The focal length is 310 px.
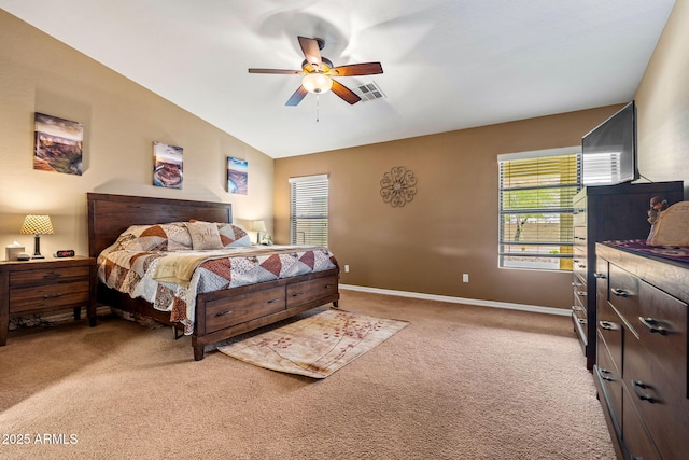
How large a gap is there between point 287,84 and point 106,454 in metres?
3.60

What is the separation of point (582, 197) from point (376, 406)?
2243 mm

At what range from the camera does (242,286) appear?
286 centimetres

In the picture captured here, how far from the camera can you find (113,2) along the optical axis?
2.77 meters

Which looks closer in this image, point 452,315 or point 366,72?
point 366,72

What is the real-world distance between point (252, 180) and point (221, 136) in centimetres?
97

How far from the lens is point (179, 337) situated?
3035mm

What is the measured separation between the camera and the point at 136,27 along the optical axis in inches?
120

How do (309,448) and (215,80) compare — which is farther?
(215,80)

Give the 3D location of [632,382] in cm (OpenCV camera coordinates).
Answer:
(105, 56, 113)

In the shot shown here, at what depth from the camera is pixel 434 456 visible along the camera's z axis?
1472 mm

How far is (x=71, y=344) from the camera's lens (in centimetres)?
287

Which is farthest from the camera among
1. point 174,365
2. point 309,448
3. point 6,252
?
point 6,252

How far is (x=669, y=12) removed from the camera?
7.25ft

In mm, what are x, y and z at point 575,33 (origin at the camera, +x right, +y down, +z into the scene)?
(1870, -1587, 2502)

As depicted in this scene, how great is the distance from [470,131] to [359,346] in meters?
3.34

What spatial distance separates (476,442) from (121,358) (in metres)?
2.72

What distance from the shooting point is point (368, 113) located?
421 cm

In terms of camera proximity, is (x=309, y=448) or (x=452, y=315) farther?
(x=452, y=315)

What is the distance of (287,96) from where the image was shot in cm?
395

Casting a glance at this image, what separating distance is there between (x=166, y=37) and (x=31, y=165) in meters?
2.01

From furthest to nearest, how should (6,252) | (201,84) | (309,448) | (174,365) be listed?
(201,84), (6,252), (174,365), (309,448)

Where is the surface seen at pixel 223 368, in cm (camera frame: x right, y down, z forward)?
(-93, 107, 238)
